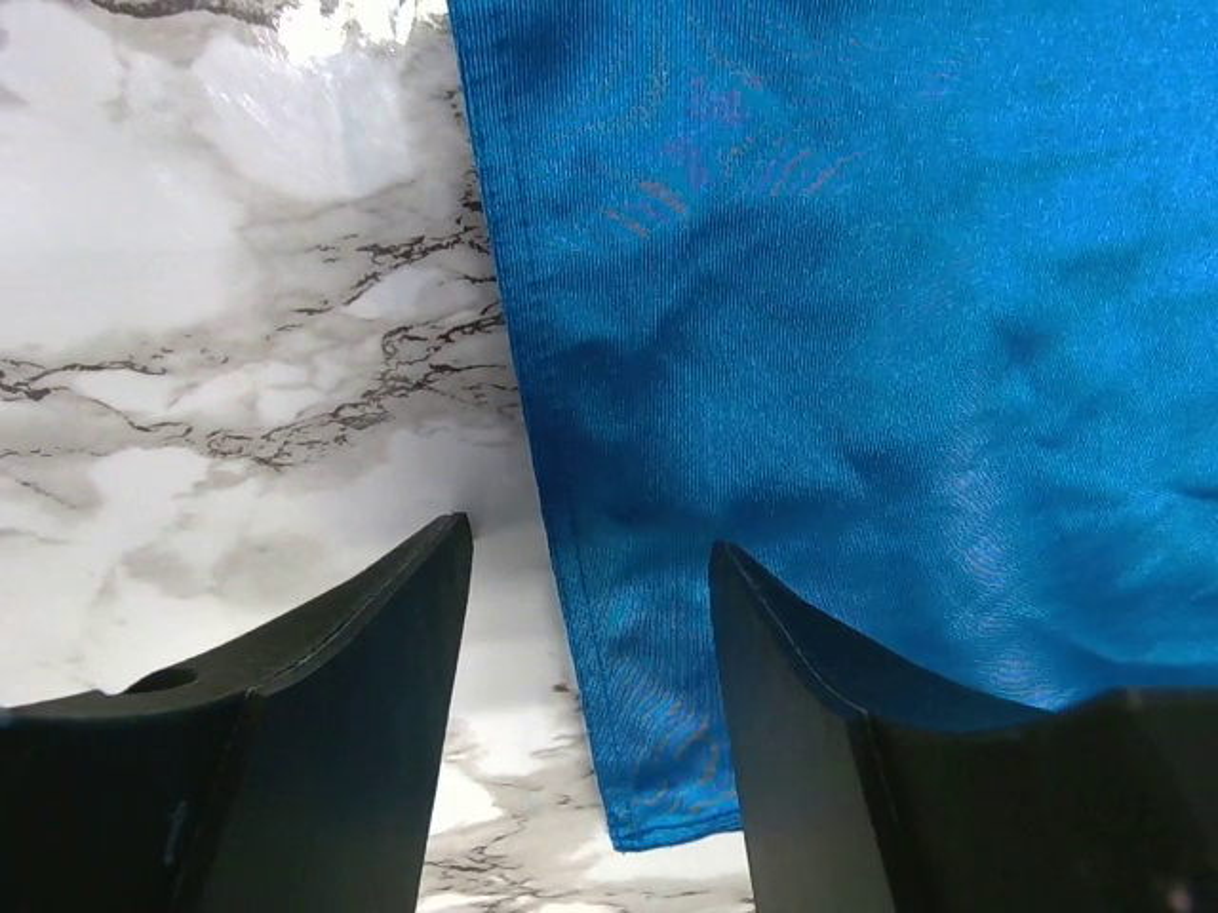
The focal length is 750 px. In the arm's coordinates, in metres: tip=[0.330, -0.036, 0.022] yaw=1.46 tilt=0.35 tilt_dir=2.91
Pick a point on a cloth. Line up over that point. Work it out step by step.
Cloth: pixel (861, 271)
Where the gripper would land: (581, 537)
Gap right in the picture: about 0.049 m
Gap up in the picture: about 0.056 m
Picture right, in the arm's axes = (cos(yaw), sin(yaw)) = (cos(1.46), sin(1.46)) = (0.111, 0.994)
Picture up, in the arm's axes = (-sin(yaw), cos(yaw)) = (-0.994, 0.111)
Move = gap right * picture right + gap up * picture up = 0.049 * (0.111, 0.994) + 0.056 * (-0.994, 0.111) = (-0.050, 0.055) m
New position = tip + move = (0.330, -0.036) + (-0.050, 0.055) = (0.280, 0.019) m
Length of the move = sqrt((-0.050)^2 + 0.055^2) = 0.074 m
Already lined up (within 0.02 m)? 0.074 >= 0.02, so no
